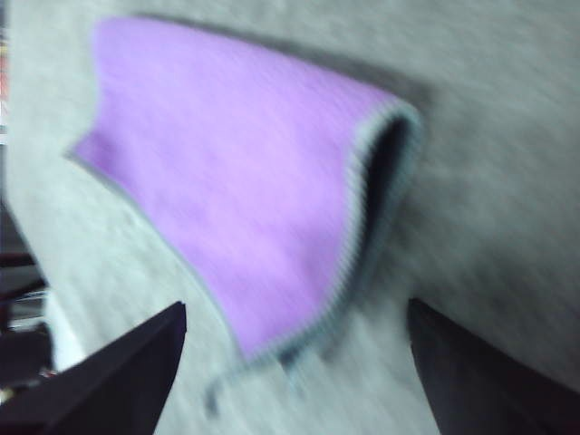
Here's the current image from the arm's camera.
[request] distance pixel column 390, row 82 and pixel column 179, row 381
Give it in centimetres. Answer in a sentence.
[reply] They're about 20.1 cm apart.
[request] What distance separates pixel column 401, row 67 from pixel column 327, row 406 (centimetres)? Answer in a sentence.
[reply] They're about 12.1 cm apart.
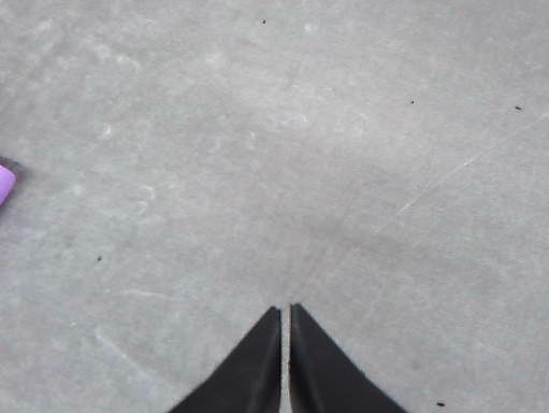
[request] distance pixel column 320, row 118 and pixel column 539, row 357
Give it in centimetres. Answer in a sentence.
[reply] They're about 23.3 cm apart.
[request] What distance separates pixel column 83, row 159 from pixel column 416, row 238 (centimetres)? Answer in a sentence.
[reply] They're about 25.4 cm apart.
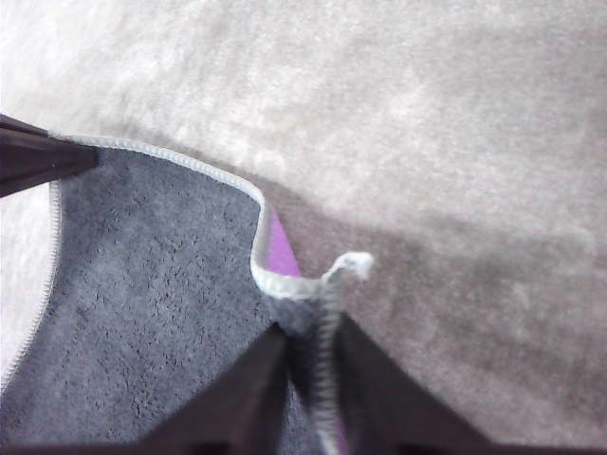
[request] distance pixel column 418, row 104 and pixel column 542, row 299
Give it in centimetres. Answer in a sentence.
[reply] They're about 7.9 cm apart.
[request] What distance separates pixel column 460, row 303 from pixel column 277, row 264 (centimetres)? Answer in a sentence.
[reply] They're about 6.8 cm apart.
